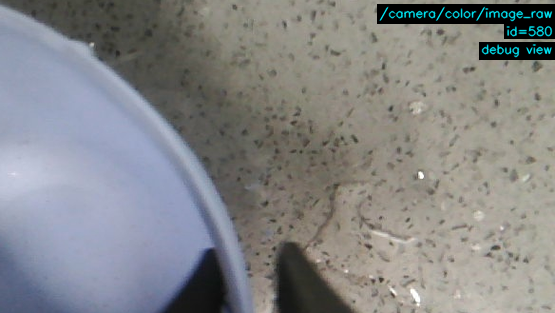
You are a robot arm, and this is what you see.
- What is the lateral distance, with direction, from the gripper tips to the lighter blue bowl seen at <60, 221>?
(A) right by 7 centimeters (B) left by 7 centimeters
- B
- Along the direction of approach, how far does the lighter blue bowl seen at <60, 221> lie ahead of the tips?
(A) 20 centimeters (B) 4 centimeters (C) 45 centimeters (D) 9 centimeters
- B
